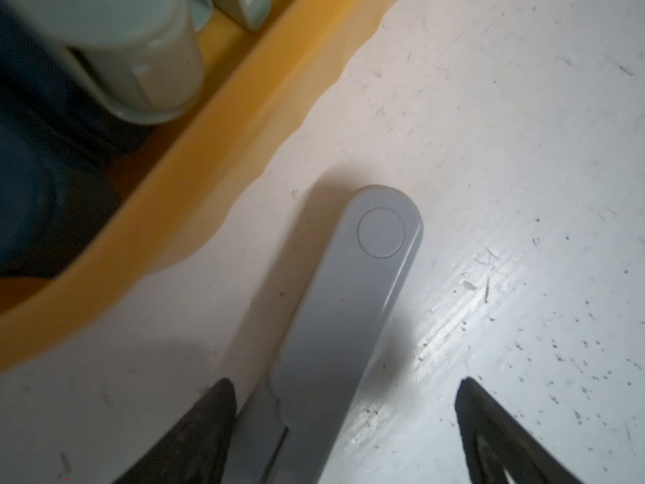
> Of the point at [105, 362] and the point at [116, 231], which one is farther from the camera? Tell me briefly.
The point at [105, 362] is more distant.
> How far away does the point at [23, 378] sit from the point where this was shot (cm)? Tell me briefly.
The depth is 12.1 cm.
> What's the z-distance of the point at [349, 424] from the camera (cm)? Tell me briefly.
11.9 cm or so.
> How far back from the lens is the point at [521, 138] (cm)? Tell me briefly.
It's 11.7 cm away.
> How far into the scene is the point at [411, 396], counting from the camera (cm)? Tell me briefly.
The depth is 11.9 cm.
